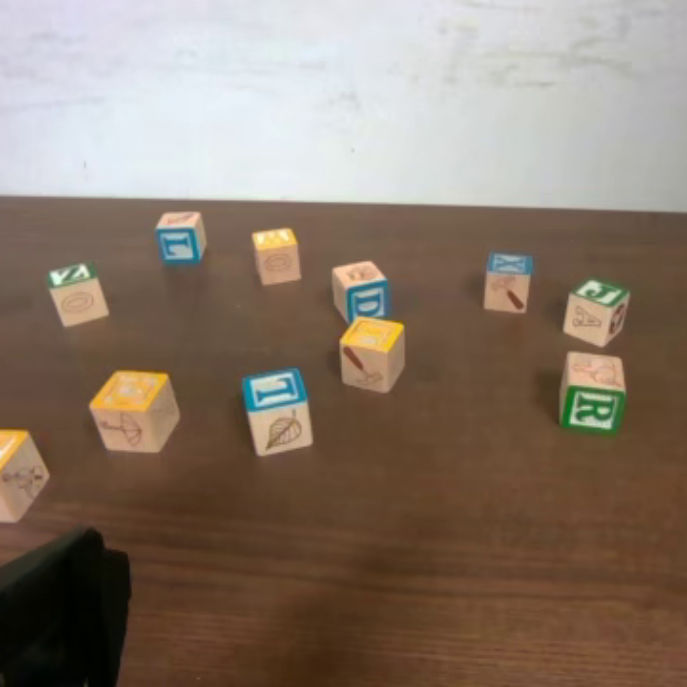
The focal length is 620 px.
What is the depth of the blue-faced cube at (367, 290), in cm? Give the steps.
Actual size: about 3.7 cm
Edges: (335, 294), (388, 288)
Size in the image = sqrt((388 - 335)^2 + (294 - 288)^2) = 53 px
Distance = focal length * actual size / size in the image = 620 * 3.7 / 53 = 43.3 cm
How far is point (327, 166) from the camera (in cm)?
59.3
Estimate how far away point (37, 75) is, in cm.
55.8
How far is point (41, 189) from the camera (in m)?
0.62
